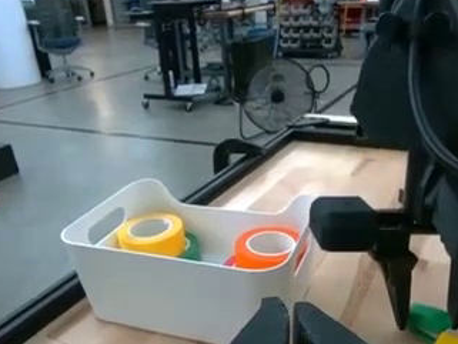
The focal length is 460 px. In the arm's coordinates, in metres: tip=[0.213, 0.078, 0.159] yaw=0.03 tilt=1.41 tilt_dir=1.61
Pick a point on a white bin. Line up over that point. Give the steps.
White bin: pixel (159, 287)
Where the gripper would land: below the picture
Gap right in the picture ≈ -0.088 m
Gap up in the picture ≈ 0.203 m
Picture right, in the arm's axes = (cos(yaw), sin(yaw)) = (cos(0.03), sin(0.03)) = (1.000, 0.030)
Picture up, in the arm's axes = (-sin(yaw), cos(yaw)) = (-0.030, 1.000)
Move = gap right × picture right + gap up × picture up = -0.088 × (1.000, 0.030) + 0.203 × (-0.030, 1.000) = (-0.094, 0.200) m
New position = tip + move = (0.213, 0.078) + (-0.094, 0.200) = (0.119, 0.278) m
Length of the move = √((-0.094)² + 0.200²) = 0.221 m
Lined up already (within 0.02 m)? 0.221 ≥ 0.02, so no
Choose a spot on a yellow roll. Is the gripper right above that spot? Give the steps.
Yellow roll: pixel (149, 234)
Where the gripper would land: below the picture
Gap right in the picture ≈ -0.116 m
Gap up in the picture ≈ 0.303 m
Picture right, in the arm's axes = (cos(yaw), sin(yaw)) = (cos(0.03), sin(0.03)) = (1.000, 0.030)
Picture up, in the arm's axes = (-sin(yaw), cos(yaw)) = (-0.030, 1.000)
Move = gap right × picture right + gap up × picture up = -0.116 × (1.000, 0.030) + 0.303 × (-0.030, 1.000) = (-0.125, 0.300) m
New position = tip + move = (0.213, 0.078) + (-0.125, 0.300) = (0.088, 0.378) m
Length of the move = √((-0.125)² + 0.300²) = 0.325 m
Lined up (within 0.02 m)? 0.325 ≥ 0.02, so no
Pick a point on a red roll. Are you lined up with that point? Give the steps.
Red roll: pixel (266, 247)
Where the gripper would land: below the picture
Gap right in the picture ≈ -0.004 m
Gap up in the picture ≈ 0.262 m
Picture right, in the arm's axes = (cos(yaw), sin(yaw)) = (cos(0.03), sin(0.03)) = (1.000, 0.030)
Picture up, in the arm's axes = (-sin(yaw), cos(yaw)) = (-0.030, 1.000)
Move = gap right × picture right + gap up × picture up = -0.004 × (1.000, 0.030) + 0.262 × (-0.030, 1.000) = (-0.012, 0.262) m
New position = tip + move = (0.213, 0.078) + (-0.012, 0.262) = (0.201, 0.340) m
Length of the move = √((-0.012)² + 0.262²) = 0.262 m
Lined up (within 0.02 m)? 0.262 ≥ 0.02, so no
